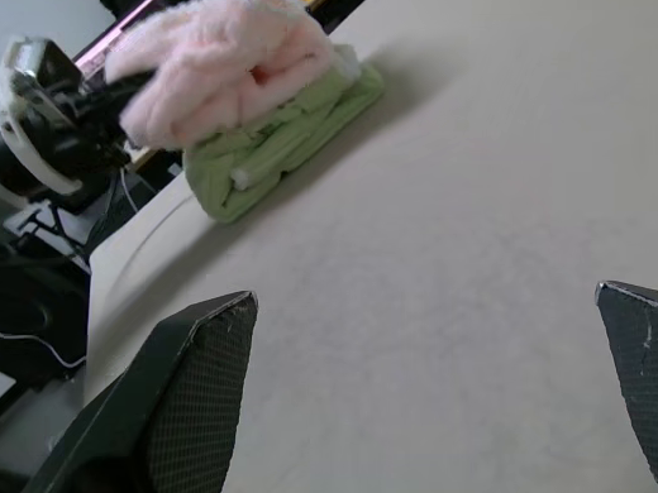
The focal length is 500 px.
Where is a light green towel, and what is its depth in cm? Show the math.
Pixel: (266, 148)
Edges: (195, 194), (382, 89)
Apparent size = √((382 − 195)² + (194 − 89)²) = 214 px
Actual size ≈ 15.4 cm
Distance from the camera = focal length × actual size ÷ apparent size = 500 × 15.4 ÷ 214 = 36.0 cm
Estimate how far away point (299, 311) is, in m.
0.238
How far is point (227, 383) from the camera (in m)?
0.083
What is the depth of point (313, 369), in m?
0.204
